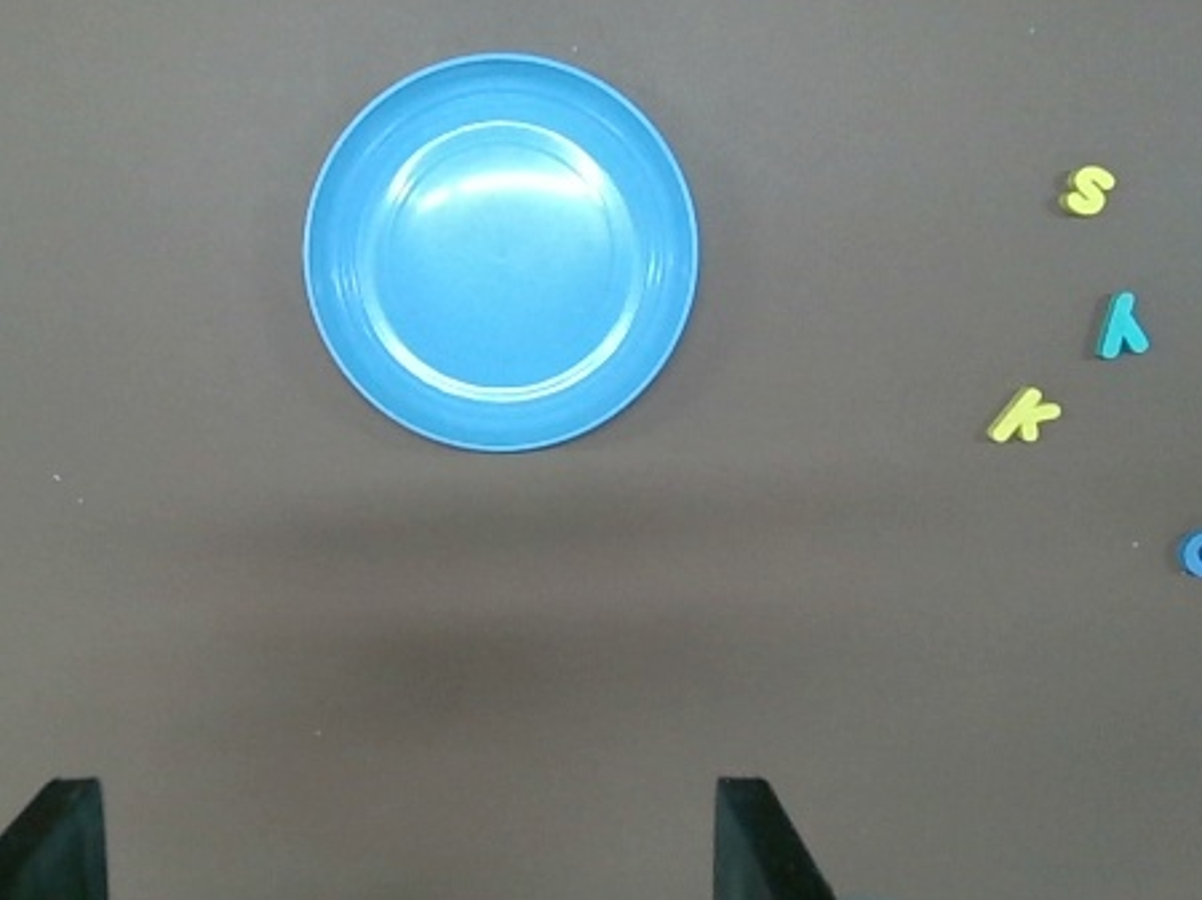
Check whether the blue plate at column 503, row 217 measures more than 110 millimeters from side to side. Answer in JSON.
Answer:
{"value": true}
distance camera the blue plate at column 503, row 217
(Unit: mm) Answer in JSON.
Answer:
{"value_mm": 532}
